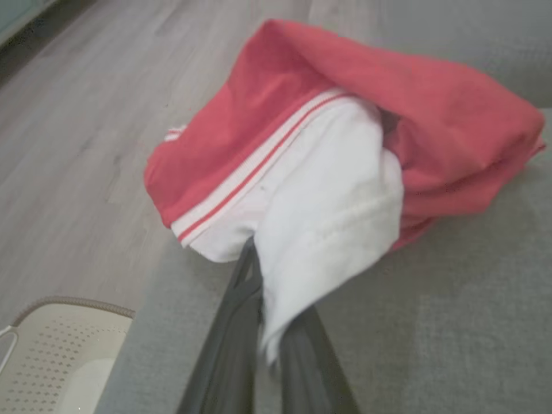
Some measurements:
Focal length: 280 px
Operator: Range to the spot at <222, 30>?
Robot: Its depth is about 117.8 cm.
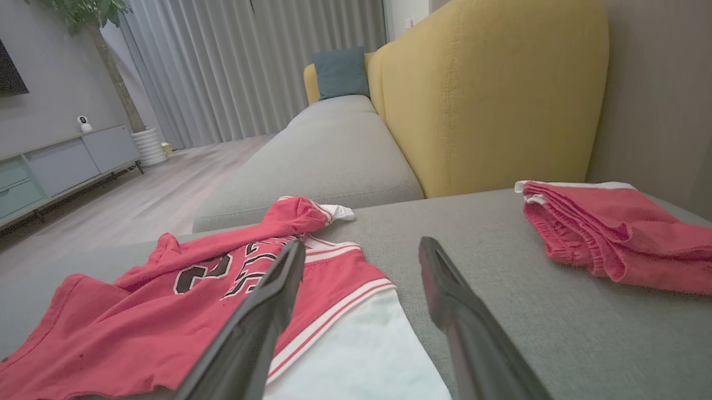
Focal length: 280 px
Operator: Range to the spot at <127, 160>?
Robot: Its depth is about 266.1 cm.
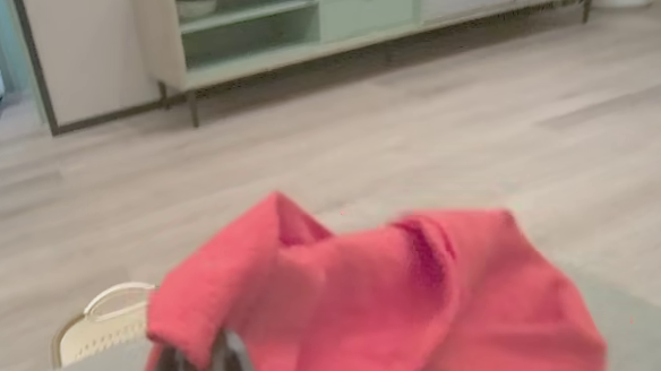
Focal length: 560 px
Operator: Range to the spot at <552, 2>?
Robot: Its depth is about 326.2 cm.
